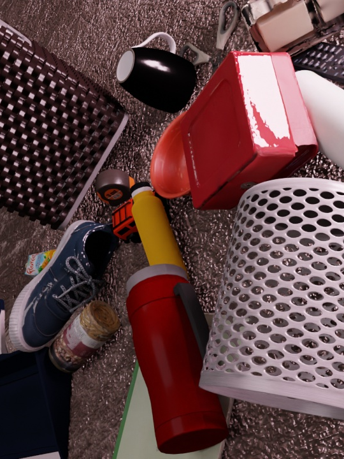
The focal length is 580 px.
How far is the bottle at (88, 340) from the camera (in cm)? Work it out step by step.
Opposite edges: (54, 365), (112, 307)
Physical span parallel to the image plane: about 11.8 cm
Apparent span = sqrt((112 - 54)^2 + (365 - 307)^2) = 82 px
Distance = focal length * physical span / apparent span = 580 * 11.8 / 82 = 83.5 cm
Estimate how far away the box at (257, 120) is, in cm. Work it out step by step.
Opposite edges: (233, 51), (233, 207)
Physical span parallel to the image plane: about 17.3 cm
Apparent span = 207 - 51 = 156 px
Distance = focal length * physical span / apparent span = 580 * 17.3 / 156 = 64.3 cm
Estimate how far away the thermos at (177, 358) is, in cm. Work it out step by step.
Opposite edges: (155, 265), (192, 452)
Physical span parallel to the image plane: about 21.3 cm
Apparent span = sqrt((192 - 155)^2 + (452 - 265)^2) = 191 px
Distance = focal length * physical span / apparent span = 580 * 21.3 / 191 = 64.7 cm
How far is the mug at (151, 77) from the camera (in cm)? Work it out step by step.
Opposite edges: (133, 46), (181, 109)
Physical span parallel to the image plane: about 11.8 cm
Apparent span = sqrt((181 - 133)^2 + (109 - 46)^2) = 79 px
Distance = focal length * physical span / apparent span = 580 * 11.8 / 79 = 86.6 cm
